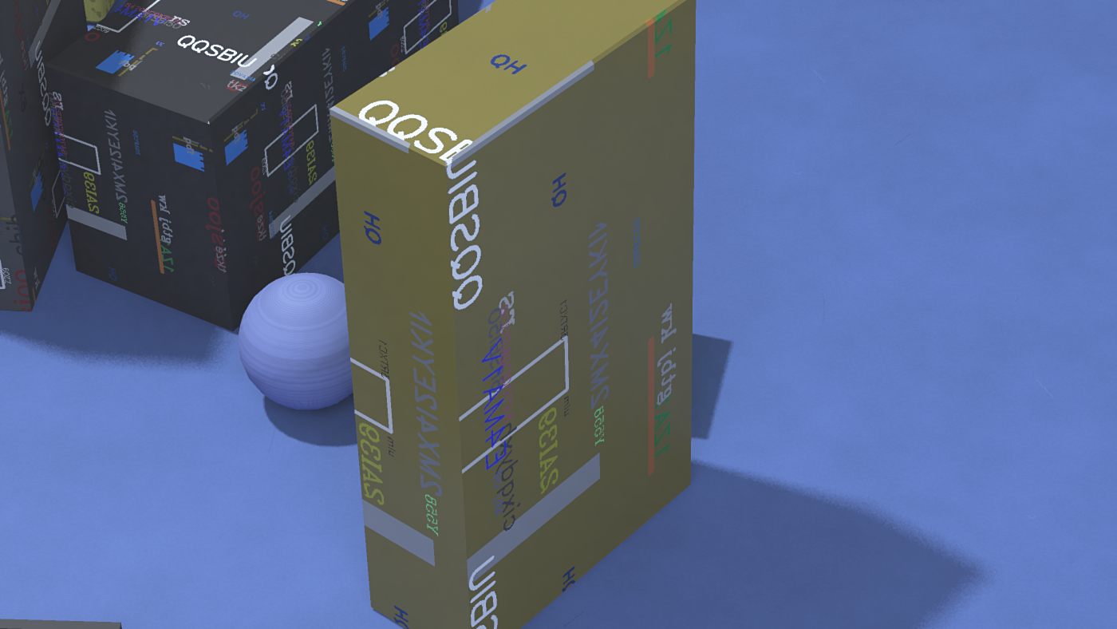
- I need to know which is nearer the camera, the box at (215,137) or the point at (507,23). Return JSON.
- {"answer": "point at (507,23)"}
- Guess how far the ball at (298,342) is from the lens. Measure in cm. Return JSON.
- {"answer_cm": 84.6}
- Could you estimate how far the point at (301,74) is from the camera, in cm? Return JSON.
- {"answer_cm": 88.8}
